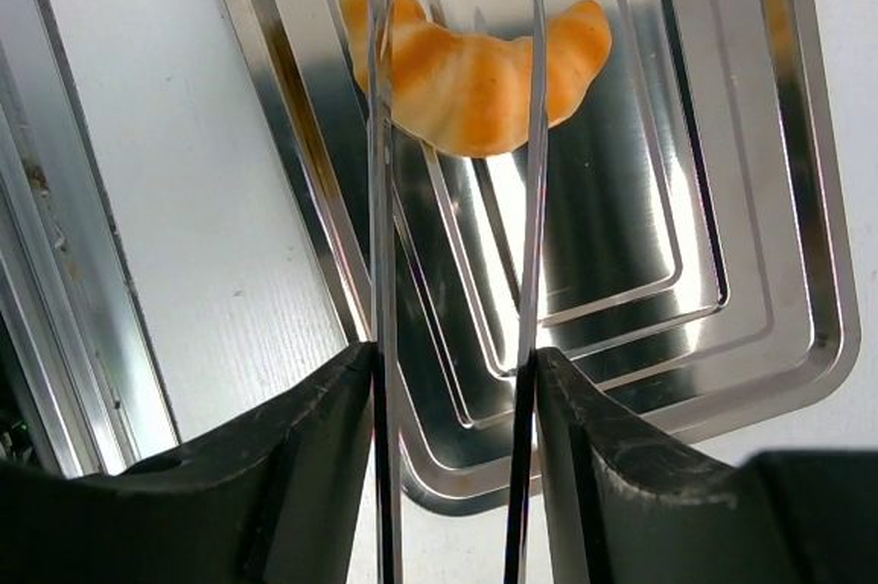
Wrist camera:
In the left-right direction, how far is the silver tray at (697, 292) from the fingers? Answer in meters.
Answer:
Best guess: 0.12 m to the right.
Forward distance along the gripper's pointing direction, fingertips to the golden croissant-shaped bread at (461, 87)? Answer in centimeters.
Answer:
13 cm.
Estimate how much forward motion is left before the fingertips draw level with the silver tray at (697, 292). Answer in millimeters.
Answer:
117 mm.
